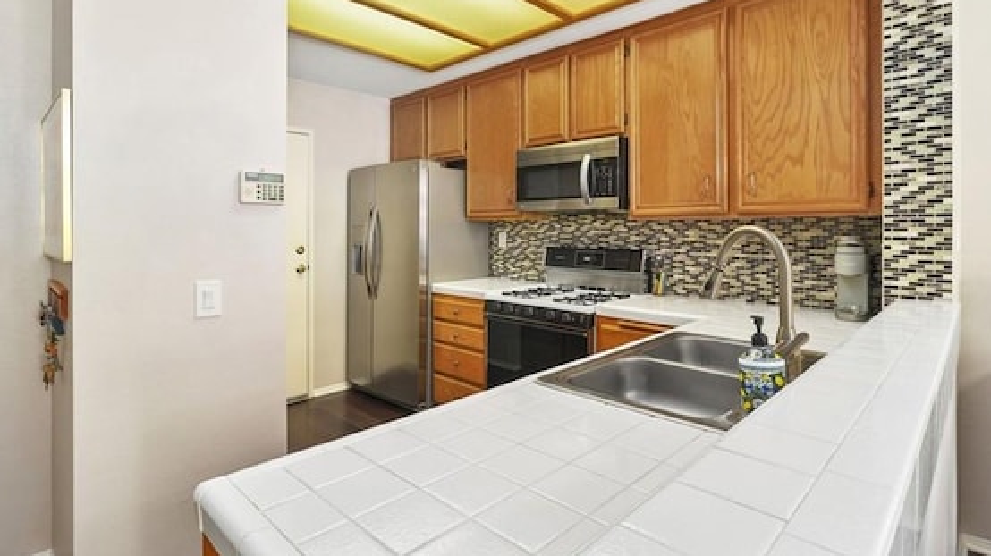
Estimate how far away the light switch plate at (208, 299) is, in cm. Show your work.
Edge pixels: (208, 279), (208, 318)
Real size ≈ 13.8 cm
Size in pixels = 318 - 279 = 39 px
Focal length ≈ 500 px
Distance = focal length × real size / size in pixels = 500 × 13.8 / 39 = 176.9 cm
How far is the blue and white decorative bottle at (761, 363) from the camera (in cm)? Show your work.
Edge pixels: (753, 314), (756, 408)
Real size ≈ 20.0 cm
Size in pixels = √((756 - 753)² + (408 - 314)²) = 94 px
Distance = focal length × real size / size in pixels = 500 × 20.0 / 94 = 106.4 cm
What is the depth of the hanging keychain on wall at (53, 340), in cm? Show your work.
Edge pixels: (57, 280), (45, 387)
Real size ≈ 39.0 cm
Size in pixels = √((57 - 45)² + (387 - 280)²) = 108 px
Distance = focal length × real size / size in pixels = 500 × 39.0 / 108 = 180.6 cm
